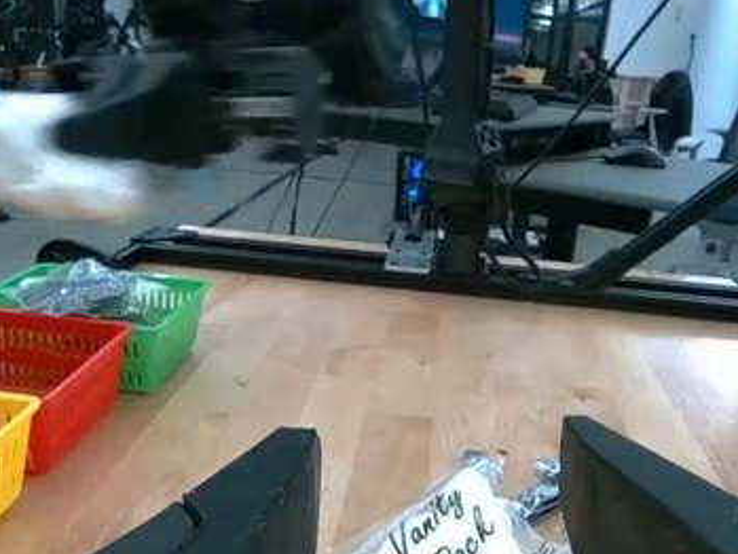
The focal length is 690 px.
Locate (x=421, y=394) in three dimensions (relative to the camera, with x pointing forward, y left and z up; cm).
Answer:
(51.7, -4.0, -9.0)

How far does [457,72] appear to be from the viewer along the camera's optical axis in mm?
678

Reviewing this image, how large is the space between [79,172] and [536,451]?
322 millimetres

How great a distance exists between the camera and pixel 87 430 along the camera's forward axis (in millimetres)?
433

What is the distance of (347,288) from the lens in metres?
0.74

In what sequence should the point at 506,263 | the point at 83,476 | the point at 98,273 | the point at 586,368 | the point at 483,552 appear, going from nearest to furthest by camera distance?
the point at 483,552 → the point at 83,476 → the point at 98,273 → the point at 586,368 → the point at 506,263

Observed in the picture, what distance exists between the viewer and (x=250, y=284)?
73.8cm

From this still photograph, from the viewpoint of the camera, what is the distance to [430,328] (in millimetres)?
648

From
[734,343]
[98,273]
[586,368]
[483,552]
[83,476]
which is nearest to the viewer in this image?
[483,552]

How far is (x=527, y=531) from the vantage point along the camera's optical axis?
12.14 inches

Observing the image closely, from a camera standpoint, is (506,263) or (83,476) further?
(506,263)

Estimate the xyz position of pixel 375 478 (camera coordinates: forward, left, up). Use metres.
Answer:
(0.409, -0.004, -0.123)

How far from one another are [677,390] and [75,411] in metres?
0.45

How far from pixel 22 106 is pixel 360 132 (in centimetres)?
104.2

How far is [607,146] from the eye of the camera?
147.6 centimetres

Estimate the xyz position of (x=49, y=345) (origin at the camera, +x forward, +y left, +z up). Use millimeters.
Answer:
(468, 219, -48)

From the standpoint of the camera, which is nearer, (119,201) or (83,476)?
(119,201)

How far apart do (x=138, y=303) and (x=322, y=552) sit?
0.854 feet

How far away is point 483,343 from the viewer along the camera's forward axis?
62.1 centimetres

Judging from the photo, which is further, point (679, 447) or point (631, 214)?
point (631, 214)

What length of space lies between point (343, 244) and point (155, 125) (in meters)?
0.52

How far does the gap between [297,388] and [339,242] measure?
376 mm

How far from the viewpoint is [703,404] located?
0.53 m
